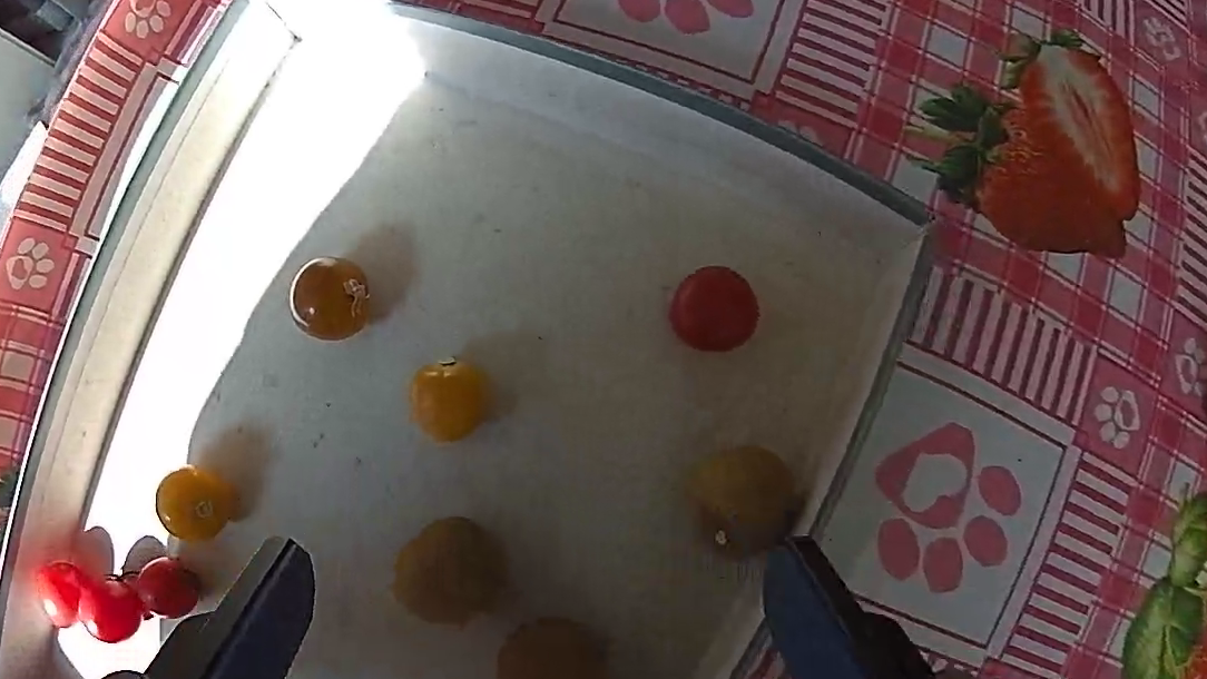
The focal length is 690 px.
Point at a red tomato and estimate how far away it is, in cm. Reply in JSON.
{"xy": [717, 304], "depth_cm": 15.9}
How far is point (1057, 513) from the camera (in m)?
0.152
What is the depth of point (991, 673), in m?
0.150
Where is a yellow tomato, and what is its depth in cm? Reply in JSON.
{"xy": [197, 500], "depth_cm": 17.7}
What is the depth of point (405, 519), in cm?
18.3
